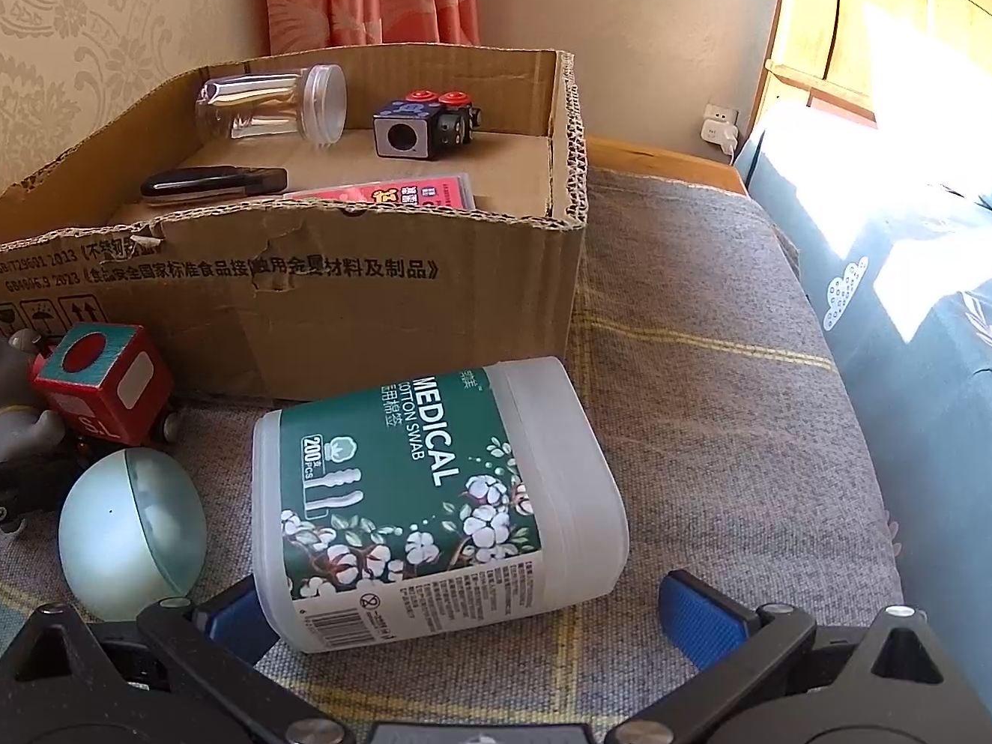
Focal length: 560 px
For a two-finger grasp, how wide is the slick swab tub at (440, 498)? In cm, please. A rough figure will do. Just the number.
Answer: 8
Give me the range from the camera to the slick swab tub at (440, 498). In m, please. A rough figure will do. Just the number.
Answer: 0.12
